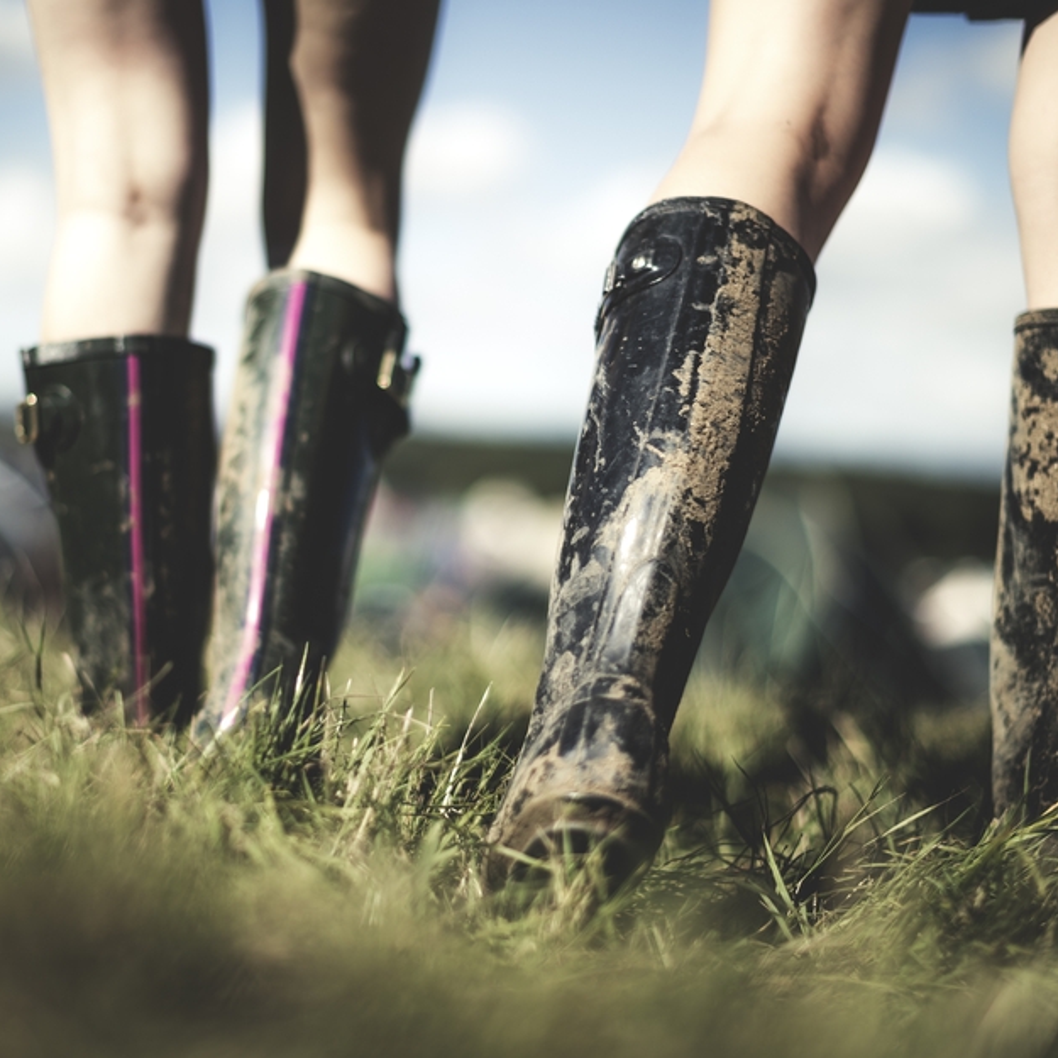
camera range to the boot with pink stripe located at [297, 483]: 74.3cm
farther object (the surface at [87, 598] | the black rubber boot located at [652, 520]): the surface at [87, 598]
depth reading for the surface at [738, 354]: 56.7cm
